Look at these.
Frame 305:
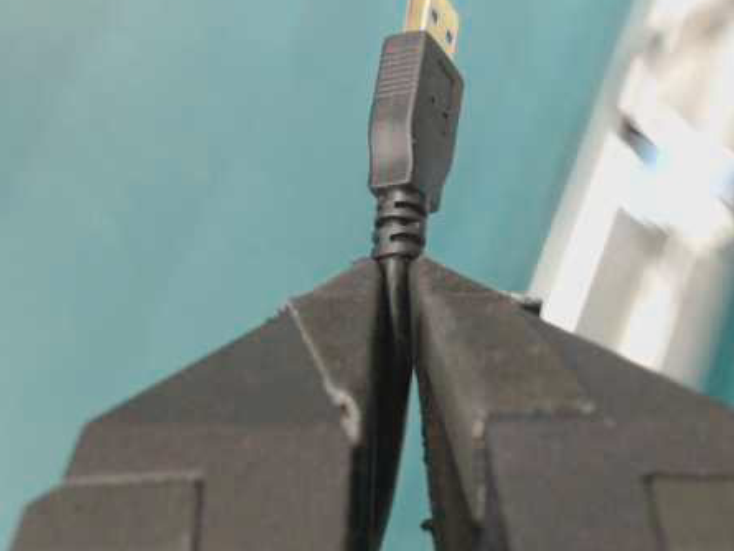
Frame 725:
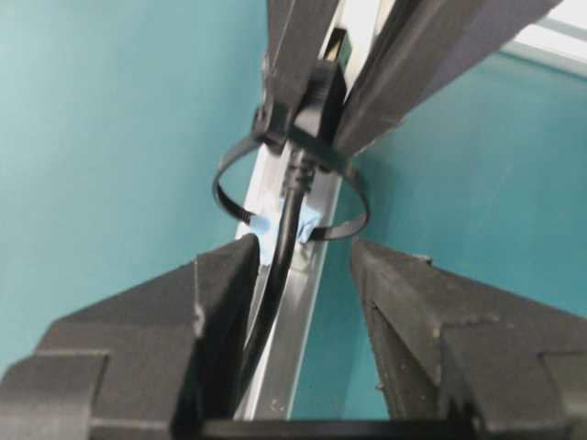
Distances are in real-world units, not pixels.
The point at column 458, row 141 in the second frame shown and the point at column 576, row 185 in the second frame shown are 5.2 cm apart.
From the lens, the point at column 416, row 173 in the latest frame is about 23.7 cm away.
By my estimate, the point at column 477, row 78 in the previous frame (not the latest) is 24.8 cm from the camera.
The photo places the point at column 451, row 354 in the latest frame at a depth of 7.6 cm.
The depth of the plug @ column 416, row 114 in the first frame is 15.9 cm.
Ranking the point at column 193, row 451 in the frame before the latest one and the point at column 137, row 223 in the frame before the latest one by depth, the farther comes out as the point at column 137, row 223 in the frame before the latest one.
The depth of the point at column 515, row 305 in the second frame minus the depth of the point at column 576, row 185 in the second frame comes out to -15.6 cm.
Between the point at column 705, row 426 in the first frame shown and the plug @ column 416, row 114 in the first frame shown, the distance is 8.8 cm.
